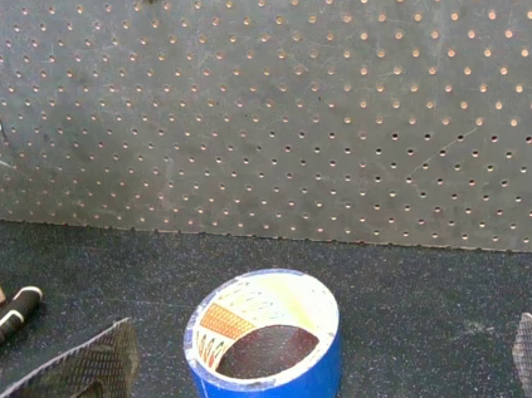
fingertip distance (the pegboard at (477, 106)) (inches) = 10.3
the tape roll at (273, 299) distance along gripper axis (inches) = 5.5
L/R offset to the tape roll at (273, 299) (inches) = left 1.5
